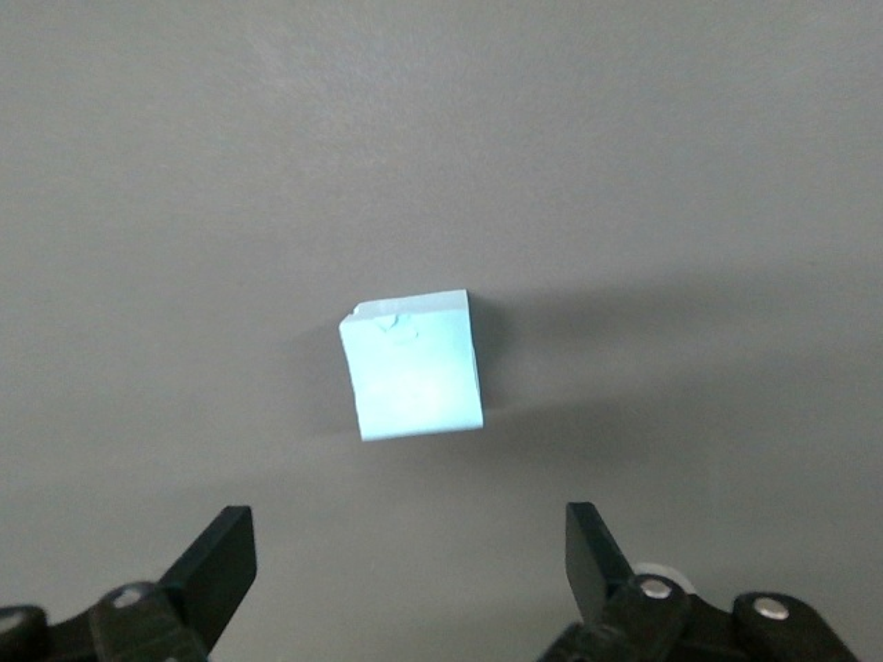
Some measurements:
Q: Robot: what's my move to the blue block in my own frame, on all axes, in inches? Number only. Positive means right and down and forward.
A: [-0.3, -1.9, +3.3]
